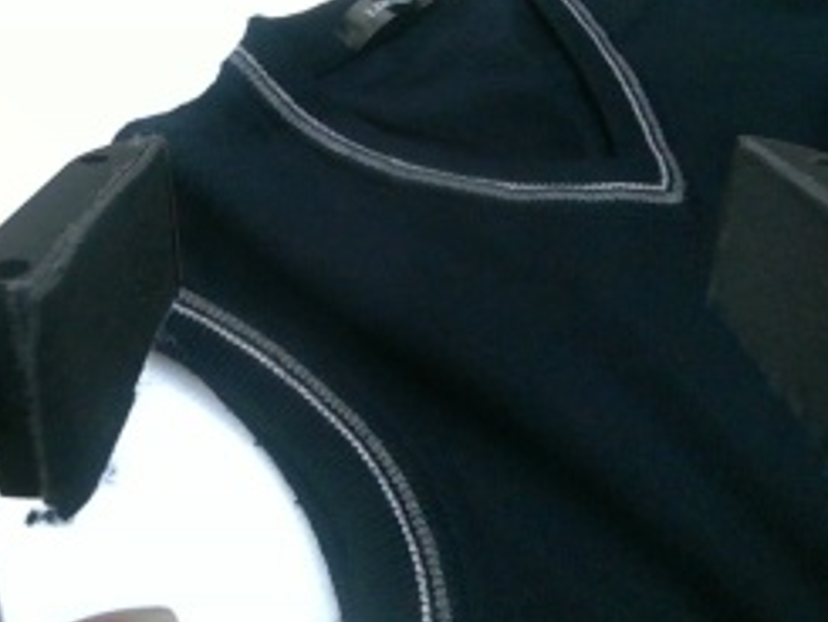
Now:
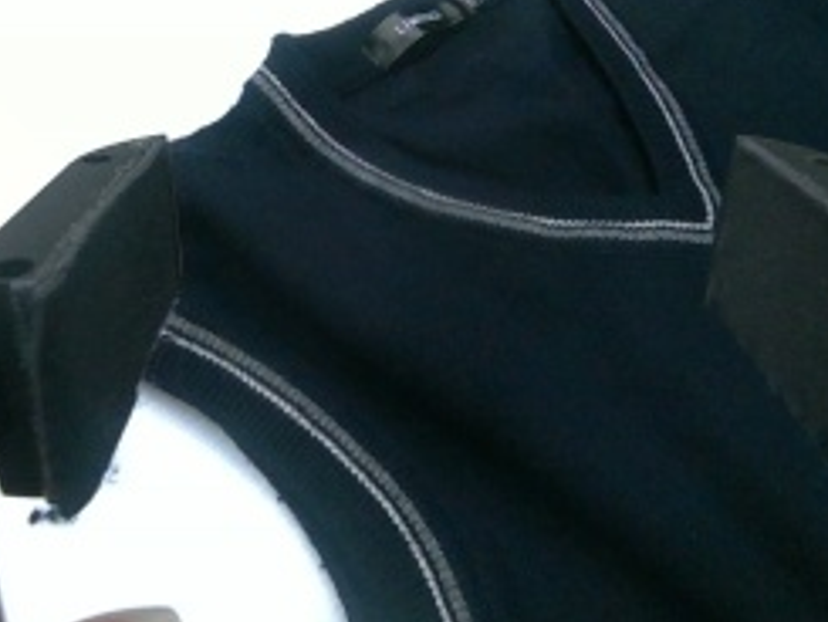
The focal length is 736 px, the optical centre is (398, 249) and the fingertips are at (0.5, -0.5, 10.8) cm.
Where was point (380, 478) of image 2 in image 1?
[372, 446]
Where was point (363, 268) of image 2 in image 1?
[339, 234]
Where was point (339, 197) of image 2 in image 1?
[314, 167]
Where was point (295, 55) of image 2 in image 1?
[271, 36]
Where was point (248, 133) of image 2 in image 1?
[226, 109]
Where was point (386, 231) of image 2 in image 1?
[360, 199]
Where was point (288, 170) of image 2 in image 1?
[265, 143]
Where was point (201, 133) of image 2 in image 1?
[181, 109]
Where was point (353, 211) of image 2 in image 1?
[327, 180]
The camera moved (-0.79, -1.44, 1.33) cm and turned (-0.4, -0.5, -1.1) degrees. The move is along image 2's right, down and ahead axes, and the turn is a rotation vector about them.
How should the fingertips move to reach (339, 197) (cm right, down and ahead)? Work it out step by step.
Same point in image 1: (314, 167)
Lens distortion: small
Without the rotation = (314, 167) rotated by (0.4, 0.5, 1.1) degrees = (322, 160)
Disparity in y = 160 - 197 = -37 px
Pixels from centre = 160 - 249 = -89 px
Depth = (focal length * move down - pixels from centre * move ahead) / disparity = (736 * (-1.44) - (-89) * 1.33) / (-37) = (-1059.84 - (-118.37)) / (-37) = -941.47 / (-37) = 25.4 cm
Right of the camera = (x - centre x) * depth / focal length = (339 - 398) * 25.4 / 736 = -2.0 cm
Down from the camera = (y - centre y) * depth / focal length = (197 - 249) * 25.4 / 736 = -1.8 cm
Offset = (right, down, depth) - fingertips = (-2.0, -1.8, 25.4) - (0.5, -0.5, 10.8) = (-2.5, -1.3, 14.6) cm
Between the fingers? no
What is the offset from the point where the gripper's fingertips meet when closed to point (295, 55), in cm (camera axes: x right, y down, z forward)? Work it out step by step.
Same point in image 1: (271, 36)
Lens distortion: small
Without the rotation = (271, 36) rotated by (0.4, 0.5, 1.1) degrees = (282, 28)
Disparity in y = 28 - 55 = -27 px
Pixels from centre = 28 - 249 = -221 px
Depth = (focal length * move down - pixels from centre * move ahead) / disparity = (736 * (-1.44) - (-221) * 1.33) / (-27) = (-1059.84 - (-293.93)) / (-27) = -765.91 / (-27) = 28.4 cm
Right of the camera = (x - centre x) * depth / focal length = (295 - 398) * 28.4 / 736 = -4.0 cm
Down from the camera = (y - centre y) * depth / focal length = (55 - 249) * 28.4 / 736 = -7.5 cm
Offset = (right, down, depth) - fingertips = (-4.0, -7.5, 28.4) - (0.5, -0.5, 10.8) = (-4.5, -7.0, 17.6) cm
Between the fingers? no
